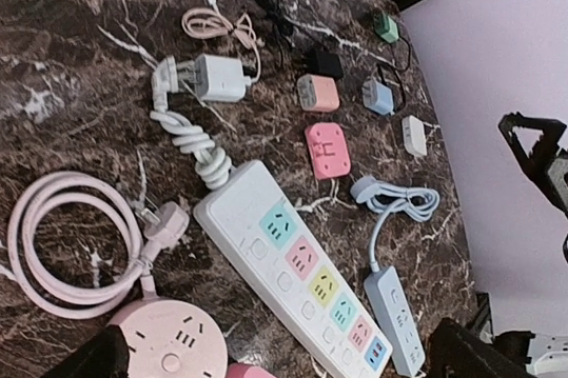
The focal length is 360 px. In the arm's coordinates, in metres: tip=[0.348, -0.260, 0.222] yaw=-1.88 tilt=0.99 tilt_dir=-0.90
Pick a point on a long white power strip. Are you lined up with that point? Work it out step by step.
Long white power strip: pixel (250, 218)
Spot straight below the gripper: (109, 300)
Error right in the picture ~ 0.115 m
Error up in the picture ~ 0.074 m
Picture right, in the arm's axes = (cos(yaw), sin(yaw)) = (cos(-1.88), sin(-1.88)) = (-0.304, -0.953)
Picture up, in the arm's axes = (-sin(yaw), cos(yaw)) = (0.953, -0.304)
Move = error right * picture right + error up * picture up = 0.115 * (-0.304, -0.953) + 0.074 * (0.953, -0.304) = (0.036, -0.132) m
New position = tip + move = (0.348, -0.260) + (0.036, -0.132) = (0.384, -0.392) m
Distance to move = sqrt(0.036**2 + (-0.132)**2) = 0.137 m
Lined up (within 0.02 m)? 0.137 >= 0.02, so no
